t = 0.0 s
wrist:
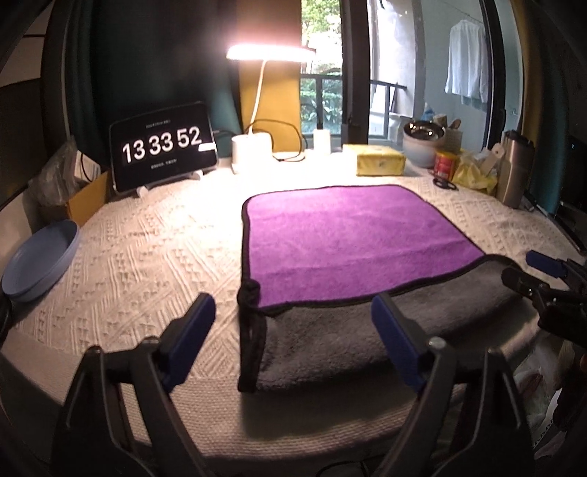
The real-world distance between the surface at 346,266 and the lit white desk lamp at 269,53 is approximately 14.0 inches.
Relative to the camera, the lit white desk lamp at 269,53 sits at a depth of 11.2 inches.
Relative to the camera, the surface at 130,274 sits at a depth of 8.1 inches.
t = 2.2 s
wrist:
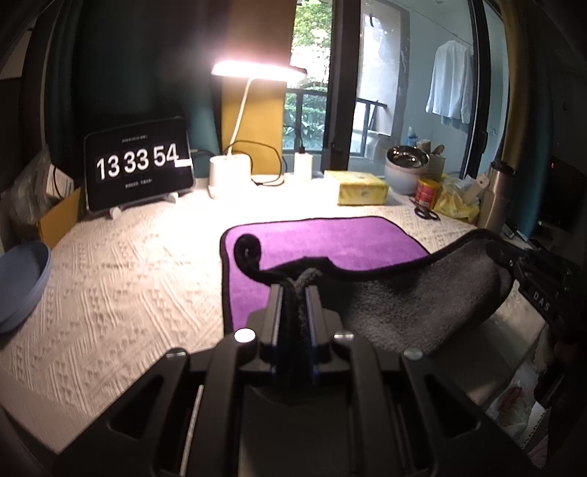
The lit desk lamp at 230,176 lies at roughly 17.9 inches from the camera.
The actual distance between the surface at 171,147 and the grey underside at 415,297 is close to 19.8 inches.
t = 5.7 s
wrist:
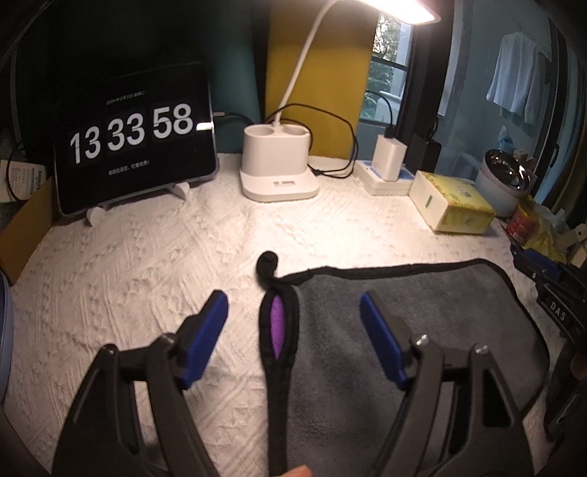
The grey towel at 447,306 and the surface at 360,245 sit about 4.4 inches from each other.
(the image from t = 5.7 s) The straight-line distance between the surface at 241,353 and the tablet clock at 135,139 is 11.0 inches.
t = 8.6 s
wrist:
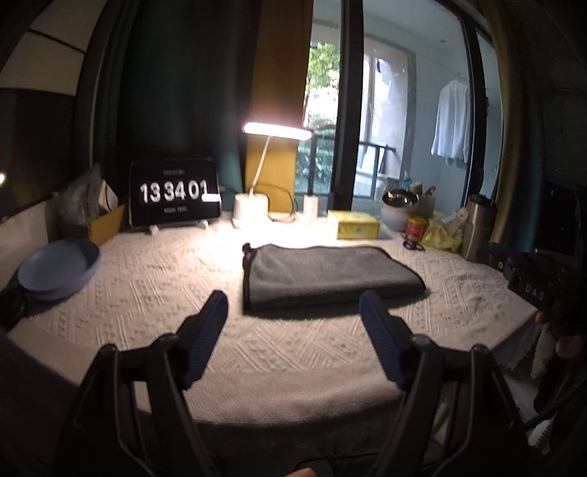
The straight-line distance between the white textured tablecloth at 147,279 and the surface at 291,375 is 10.5 inches.
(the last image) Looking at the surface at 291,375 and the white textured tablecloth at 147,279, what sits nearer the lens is the surface at 291,375.
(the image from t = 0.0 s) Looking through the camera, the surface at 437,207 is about 12.7 inches away.
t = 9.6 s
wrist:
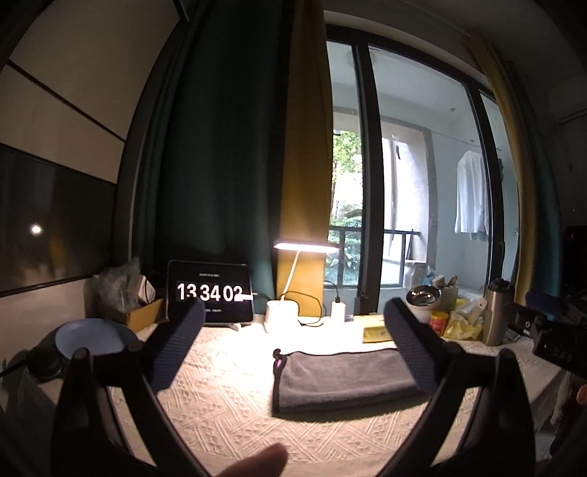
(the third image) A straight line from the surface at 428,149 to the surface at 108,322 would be 17.7 inches long.
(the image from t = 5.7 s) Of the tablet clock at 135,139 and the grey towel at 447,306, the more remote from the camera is the tablet clock.
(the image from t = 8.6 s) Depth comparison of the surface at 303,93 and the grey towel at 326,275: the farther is the surface at 303,93.
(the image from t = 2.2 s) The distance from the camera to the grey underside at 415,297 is 6.0 inches.
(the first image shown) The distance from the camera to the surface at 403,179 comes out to 16.8 inches.
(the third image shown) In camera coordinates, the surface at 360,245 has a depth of 9.0 inches.
